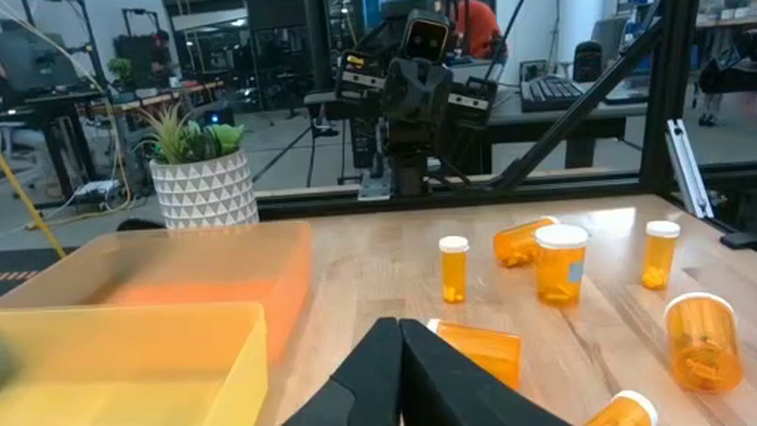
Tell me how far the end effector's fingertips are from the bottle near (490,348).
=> About 24.6 cm from the bottle near (490,348).
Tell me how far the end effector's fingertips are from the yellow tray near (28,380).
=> About 42.3 cm from the yellow tray near (28,380).
